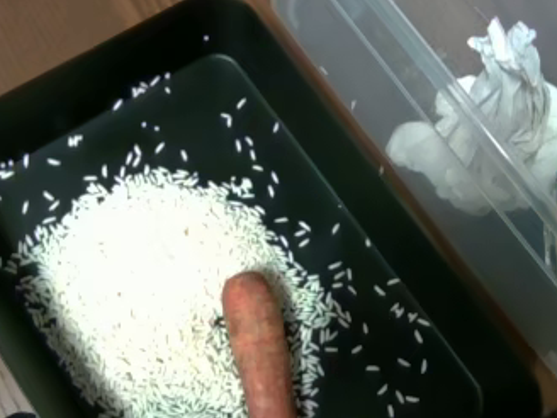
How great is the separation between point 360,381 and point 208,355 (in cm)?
7.8

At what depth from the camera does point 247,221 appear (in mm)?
296

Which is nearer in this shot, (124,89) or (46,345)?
(46,345)

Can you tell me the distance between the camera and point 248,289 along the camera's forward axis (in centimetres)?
25.8

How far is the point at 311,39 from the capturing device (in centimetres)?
31.2

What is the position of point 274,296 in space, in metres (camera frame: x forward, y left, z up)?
(0.263, 0.002, -0.042)

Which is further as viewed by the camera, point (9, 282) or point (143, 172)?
point (143, 172)

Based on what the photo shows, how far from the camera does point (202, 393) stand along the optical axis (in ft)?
0.871

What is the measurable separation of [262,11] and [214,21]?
0.047m

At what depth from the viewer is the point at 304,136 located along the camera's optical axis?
30.6 cm

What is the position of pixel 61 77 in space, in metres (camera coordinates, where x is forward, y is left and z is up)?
(0.277, 0.106, 0.064)

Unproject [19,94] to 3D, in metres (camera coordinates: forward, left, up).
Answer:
(0.269, 0.124, 0.055)

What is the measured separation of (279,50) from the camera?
0.289 m

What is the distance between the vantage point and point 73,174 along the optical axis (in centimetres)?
29.5

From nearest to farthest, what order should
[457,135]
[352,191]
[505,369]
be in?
[457,135], [505,369], [352,191]

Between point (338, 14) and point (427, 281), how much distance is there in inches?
5.45

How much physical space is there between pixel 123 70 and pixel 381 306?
0.606ft

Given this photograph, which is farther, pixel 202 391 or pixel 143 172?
pixel 143 172

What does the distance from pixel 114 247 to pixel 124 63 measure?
96 mm

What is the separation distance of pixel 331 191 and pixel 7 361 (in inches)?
7.05

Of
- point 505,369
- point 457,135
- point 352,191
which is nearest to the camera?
point 457,135

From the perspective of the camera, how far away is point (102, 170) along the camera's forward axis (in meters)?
0.298

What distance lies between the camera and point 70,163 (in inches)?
11.70
